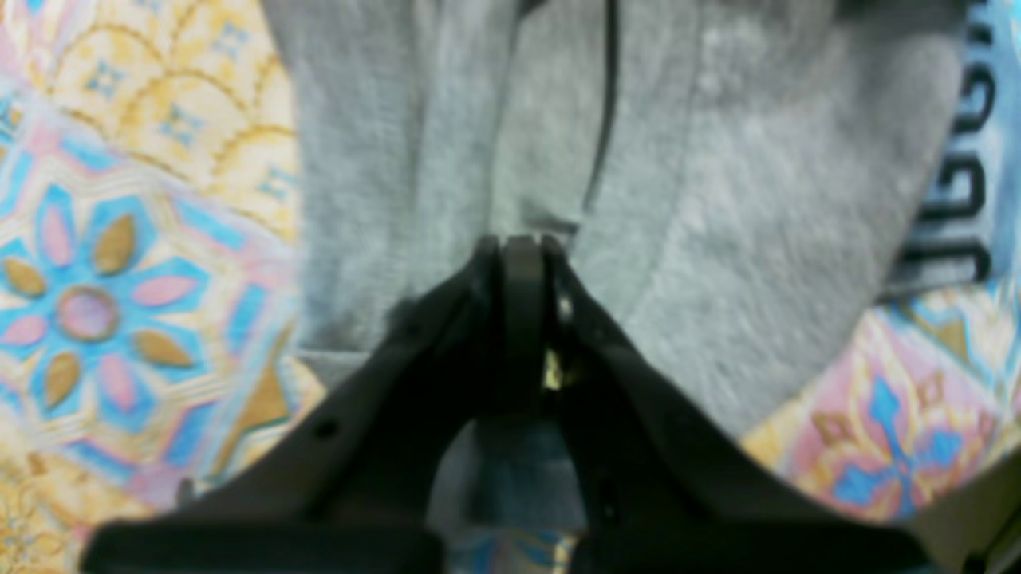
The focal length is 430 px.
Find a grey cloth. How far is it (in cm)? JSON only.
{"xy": [731, 222], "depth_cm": 13.2}
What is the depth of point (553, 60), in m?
0.125
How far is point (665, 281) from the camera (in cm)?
13.2
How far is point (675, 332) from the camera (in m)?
0.134
